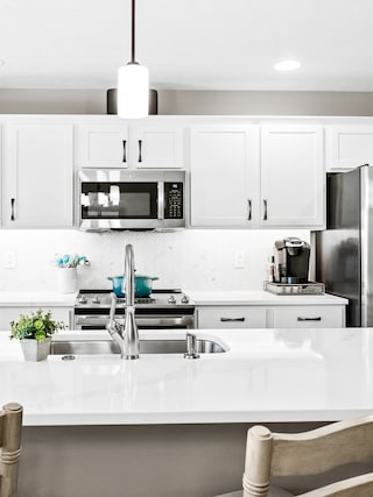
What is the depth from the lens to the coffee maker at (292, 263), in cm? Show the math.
Edge pixels: (292, 237), (292, 283)
Physical span parallel to the image plane ≈ 33.0 cm
Span in pixels = 283 − 237 = 46 px
Focal length ≈ 540 px
Depth = focal length × physical span ÷ span in pixels = 540 × 33.0 ÷ 46 = 387.4 cm
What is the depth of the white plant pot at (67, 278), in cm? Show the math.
Edge pixels: (67, 267), (67, 293)
Physical span parallel to the image plane ≈ 19.0 cm
Span in pixels = 293 − 267 = 26 px
Depth = focal length × physical span ÷ span in pixels = 540 × 19.0 ÷ 26 = 394.6 cm
